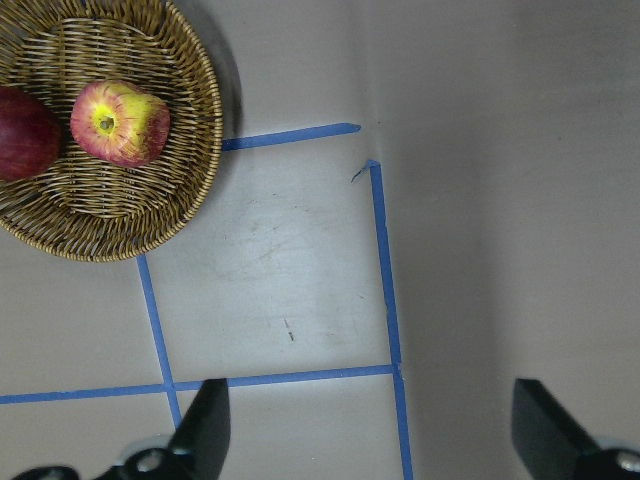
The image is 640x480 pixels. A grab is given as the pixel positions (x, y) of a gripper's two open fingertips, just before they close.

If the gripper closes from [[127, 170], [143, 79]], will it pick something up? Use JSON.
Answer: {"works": true}

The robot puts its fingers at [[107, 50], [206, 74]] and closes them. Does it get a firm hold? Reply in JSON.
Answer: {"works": false, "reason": "misses"}

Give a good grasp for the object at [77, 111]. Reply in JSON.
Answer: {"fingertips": [[116, 71], [132, 176]]}

